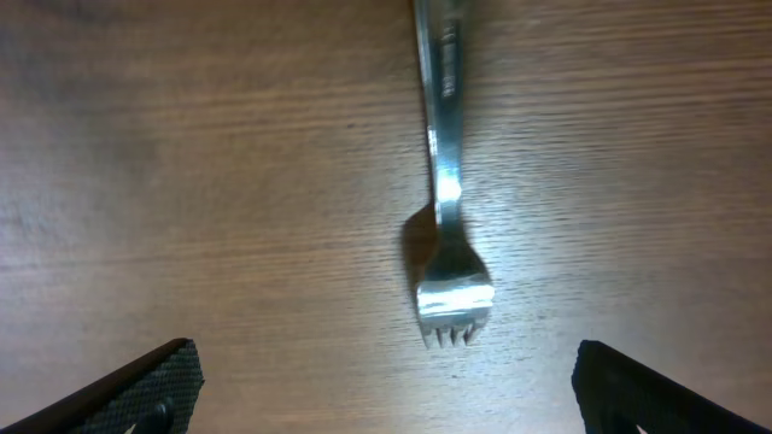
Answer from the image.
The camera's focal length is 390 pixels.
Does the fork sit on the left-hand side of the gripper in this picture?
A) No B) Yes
A
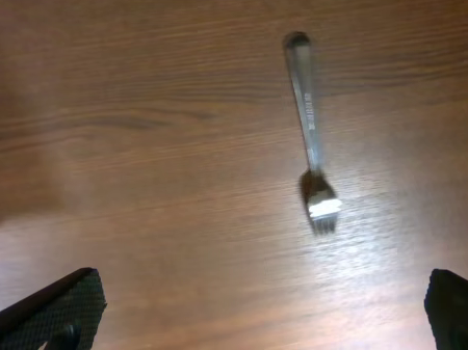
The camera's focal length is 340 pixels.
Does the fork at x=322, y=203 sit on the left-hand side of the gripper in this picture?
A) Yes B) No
B
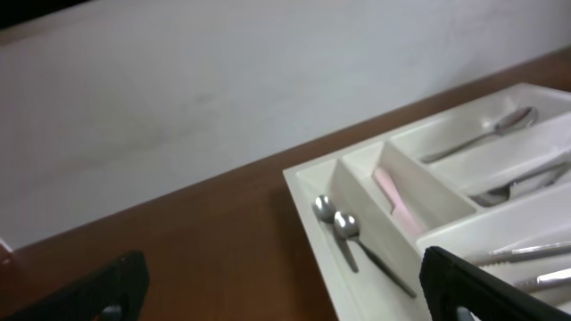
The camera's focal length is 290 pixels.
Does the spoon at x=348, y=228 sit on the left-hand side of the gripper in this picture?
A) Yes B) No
B
